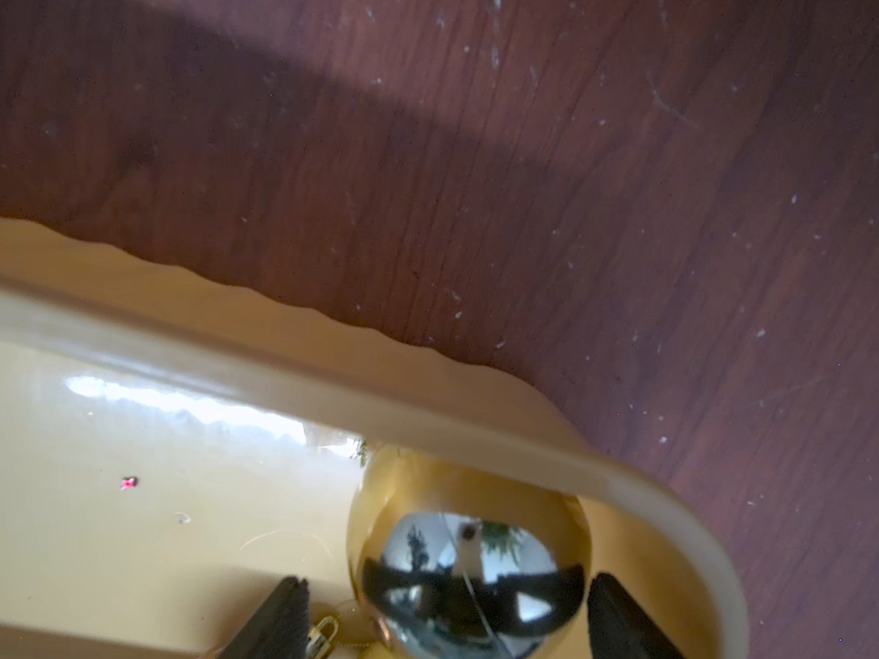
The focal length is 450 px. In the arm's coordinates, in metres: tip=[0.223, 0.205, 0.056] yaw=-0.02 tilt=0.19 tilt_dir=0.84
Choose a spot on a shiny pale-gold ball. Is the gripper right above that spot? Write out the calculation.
Shiny pale-gold ball: at (469, 566)
Going straight down, the gripper lands at: (453, 603)
Gap right in the image ~ 0.002 m
Gap up in the image ~ 0.017 m
Image right, in the arm's axes = (cos(yaw), sin(yaw)) = (cos(-0.02), sin(-0.02)) = (1.000, -0.020)
Image up, in the arm's axes = (-sin(yaw), cos(yaw)) = (0.020, 1.000)
Move = gap right * image right + gap up * image up = 0.002 * (1.000, -0.020) + 0.017 * (0.020, 1.000) = (0.002, 0.017) m
New position = tip + move = (0.223, 0.205) + (0.002, 0.017) = (0.225, 0.222) m
Length of the move = sqrt(0.002**2 + 0.017**2) = 0.017 m
Lined up (within 0.02 m)? 0.017 < 0.02, so yes
